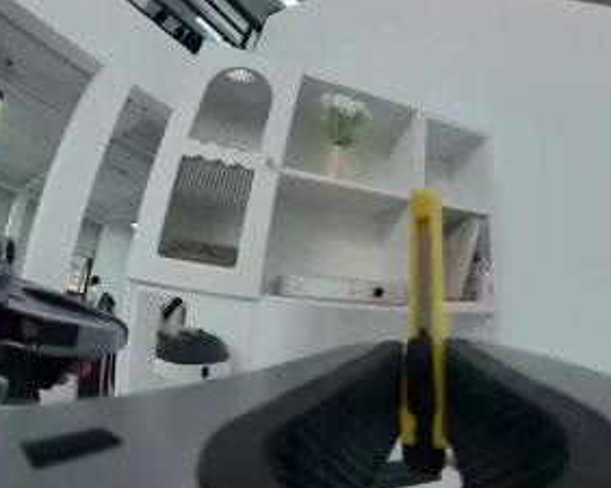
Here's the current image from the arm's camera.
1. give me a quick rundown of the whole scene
A gripper with dark fingers is in the foreground, in front of a white wall unit with open shelves and an arched door with ribbed panels. The shelves hold white flowers in a pinkish vase, a long white box and a few book-like items, with a black and white appliance in a nook below. An open room with white columns is visible on the left.
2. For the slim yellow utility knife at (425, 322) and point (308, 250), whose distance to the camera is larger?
Point (308, 250).
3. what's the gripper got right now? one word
Knife
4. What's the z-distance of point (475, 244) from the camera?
Approx. 91.5 centimeters.
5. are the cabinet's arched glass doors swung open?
No, it's shut.
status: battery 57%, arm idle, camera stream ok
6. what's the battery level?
The battery is at 57%.
